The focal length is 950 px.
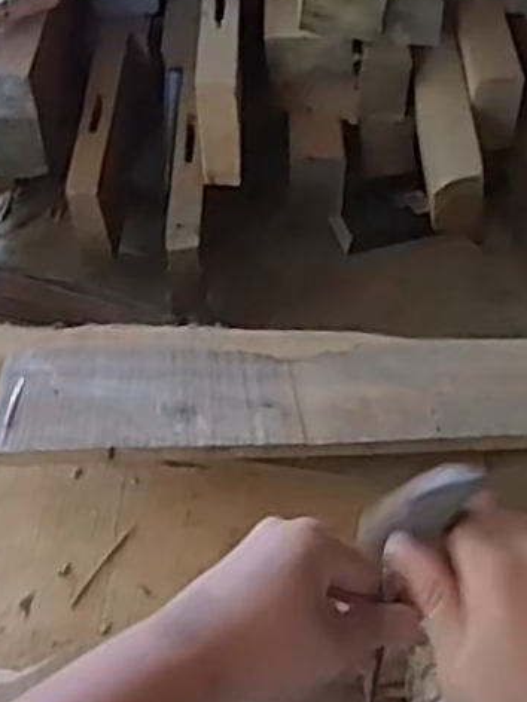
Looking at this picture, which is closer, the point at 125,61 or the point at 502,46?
the point at 502,46

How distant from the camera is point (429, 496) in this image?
0.417 meters

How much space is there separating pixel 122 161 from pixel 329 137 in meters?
0.357

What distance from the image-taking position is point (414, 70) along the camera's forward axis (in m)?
1.243

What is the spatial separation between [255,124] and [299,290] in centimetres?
26.8

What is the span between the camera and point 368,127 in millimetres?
1289

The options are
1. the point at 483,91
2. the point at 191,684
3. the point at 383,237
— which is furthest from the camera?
the point at 383,237

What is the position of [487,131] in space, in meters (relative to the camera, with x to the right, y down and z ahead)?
(0.296, -0.289, 1.216)

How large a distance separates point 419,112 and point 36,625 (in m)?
0.853

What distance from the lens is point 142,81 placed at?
1.454 meters

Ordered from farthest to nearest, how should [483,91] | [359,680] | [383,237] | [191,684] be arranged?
[383,237] → [483,91] → [359,680] → [191,684]

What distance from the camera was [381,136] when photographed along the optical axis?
1.293m

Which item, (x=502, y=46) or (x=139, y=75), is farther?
(x=139, y=75)

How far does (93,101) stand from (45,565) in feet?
2.844

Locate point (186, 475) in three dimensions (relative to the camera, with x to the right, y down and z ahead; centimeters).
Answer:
(-5.5, 8.8, 71.6)

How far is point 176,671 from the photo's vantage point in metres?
0.424

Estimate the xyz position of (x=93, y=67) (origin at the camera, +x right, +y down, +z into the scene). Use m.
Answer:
(-0.254, -0.423, 1.386)

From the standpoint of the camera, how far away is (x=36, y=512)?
0.706 m

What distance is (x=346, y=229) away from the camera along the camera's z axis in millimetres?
1398

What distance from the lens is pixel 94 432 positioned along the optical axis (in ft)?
2.221

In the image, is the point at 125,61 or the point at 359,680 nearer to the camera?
the point at 359,680

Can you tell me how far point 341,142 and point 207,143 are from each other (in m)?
0.237

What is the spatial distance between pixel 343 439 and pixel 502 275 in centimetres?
77.4
